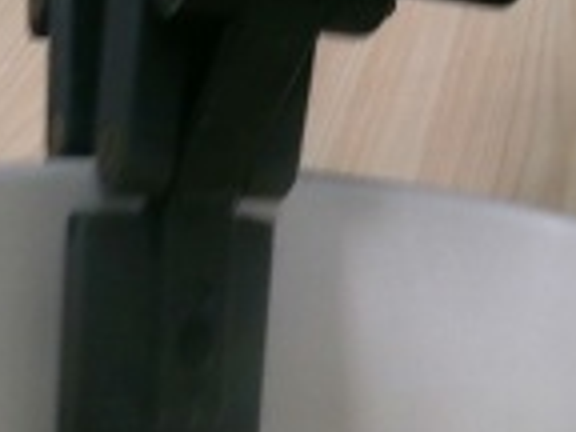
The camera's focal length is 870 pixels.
<question>The point at <246, 386> from the point at <566, 150>, distance in cm? Round it. Answer in JSON.</question>
<answer>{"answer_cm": 17}</answer>
<question>I need to know which of the point at <102, 374> and the point at <542, 2> is farther from the camera. Answer in JSON.</question>
<answer>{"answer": "point at <542, 2>"}</answer>
<question>Give the range difference of the point at <566, 150> relative to the point at <198, 294>. In cm, please. Round it. Answer in JSON.</question>
<answer>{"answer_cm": 15}</answer>
<question>Now determine: the point at <246, 386> or the point at <462, 10>, which is farther from the camera? Answer in JSON.</question>
<answer>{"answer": "point at <462, 10>"}</answer>
